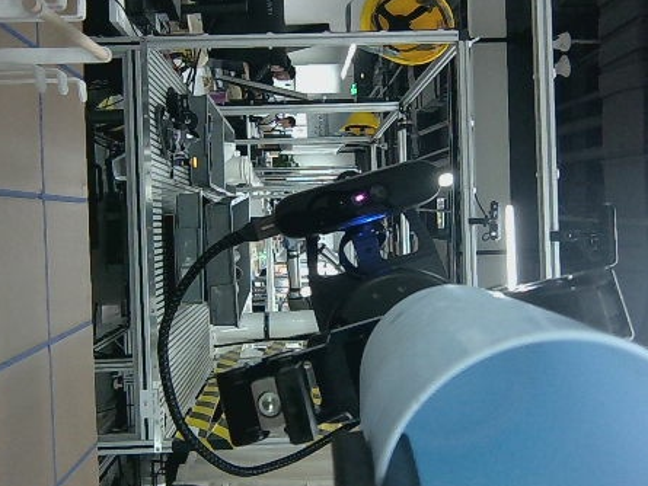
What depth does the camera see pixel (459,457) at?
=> Around 20.9 centimetres.
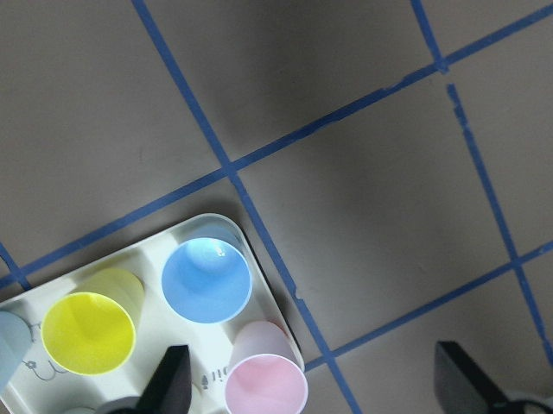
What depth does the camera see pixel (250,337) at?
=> Around 39.8 centimetres.
